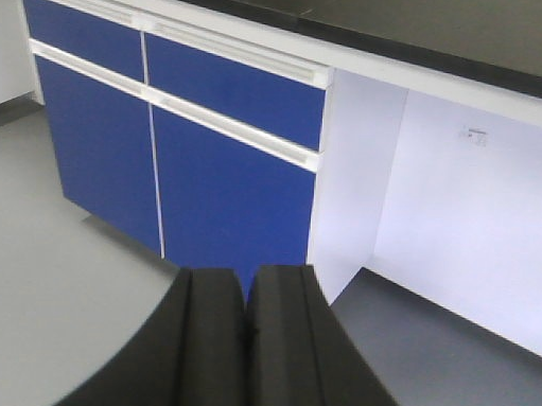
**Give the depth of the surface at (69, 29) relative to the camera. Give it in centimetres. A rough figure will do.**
106 centimeters

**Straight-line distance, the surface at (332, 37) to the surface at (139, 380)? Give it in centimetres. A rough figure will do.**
66 centimeters

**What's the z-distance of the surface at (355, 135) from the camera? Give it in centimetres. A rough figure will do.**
91 centimeters

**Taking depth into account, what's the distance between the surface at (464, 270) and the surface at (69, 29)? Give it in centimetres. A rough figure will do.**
100 centimeters

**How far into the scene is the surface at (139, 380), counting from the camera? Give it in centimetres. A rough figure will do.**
7 centimeters

